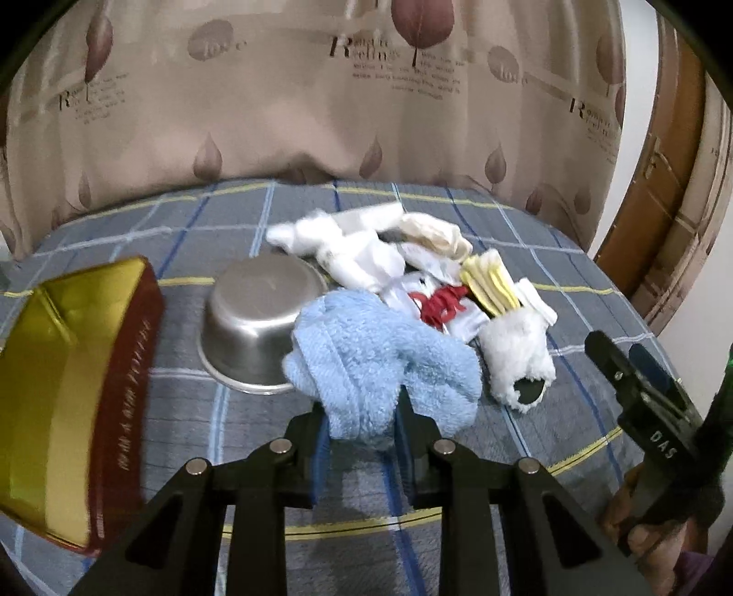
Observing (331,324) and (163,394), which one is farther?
(163,394)

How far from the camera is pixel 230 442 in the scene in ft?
0.481

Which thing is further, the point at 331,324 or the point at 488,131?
the point at 488,131

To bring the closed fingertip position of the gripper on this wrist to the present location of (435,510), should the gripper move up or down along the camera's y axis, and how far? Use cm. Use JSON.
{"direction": "down", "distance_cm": 7.8}

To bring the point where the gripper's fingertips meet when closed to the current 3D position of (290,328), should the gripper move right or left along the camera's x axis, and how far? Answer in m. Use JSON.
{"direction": "left", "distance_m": 0.045}

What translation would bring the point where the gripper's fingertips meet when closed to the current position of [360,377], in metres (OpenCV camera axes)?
(0.000, -0.012, -0.028)

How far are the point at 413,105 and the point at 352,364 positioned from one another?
1.413 ft

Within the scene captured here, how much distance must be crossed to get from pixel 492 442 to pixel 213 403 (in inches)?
7.57

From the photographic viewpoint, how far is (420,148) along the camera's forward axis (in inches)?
16.40

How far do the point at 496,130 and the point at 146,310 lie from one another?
1.993 ft

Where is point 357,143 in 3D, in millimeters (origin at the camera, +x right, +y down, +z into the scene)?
(-6, -281, 397)

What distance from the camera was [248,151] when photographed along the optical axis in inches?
14.77

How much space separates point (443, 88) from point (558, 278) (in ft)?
1.125

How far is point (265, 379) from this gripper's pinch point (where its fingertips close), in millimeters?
82

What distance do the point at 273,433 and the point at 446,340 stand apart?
4.55 inches

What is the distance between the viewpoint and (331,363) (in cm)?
10.2

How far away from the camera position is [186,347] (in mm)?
191

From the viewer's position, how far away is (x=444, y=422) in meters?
0.128

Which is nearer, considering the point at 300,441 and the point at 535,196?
the point at 300,441

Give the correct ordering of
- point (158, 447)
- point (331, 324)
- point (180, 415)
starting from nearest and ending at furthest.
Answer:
point (331, 324)
point (158, 447)
point (180, 415)

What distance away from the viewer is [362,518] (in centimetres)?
12.3

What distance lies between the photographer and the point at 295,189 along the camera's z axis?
1.317 ft

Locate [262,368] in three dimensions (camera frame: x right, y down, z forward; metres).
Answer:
(-0.066, 0.035, 0.177)

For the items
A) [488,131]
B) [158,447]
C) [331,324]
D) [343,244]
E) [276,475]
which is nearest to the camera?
[276,475]

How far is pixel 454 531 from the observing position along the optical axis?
44mm

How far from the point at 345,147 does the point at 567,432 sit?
477 millimetres

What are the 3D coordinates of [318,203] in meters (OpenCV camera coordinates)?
(-0.062, -0.163, 0.382)
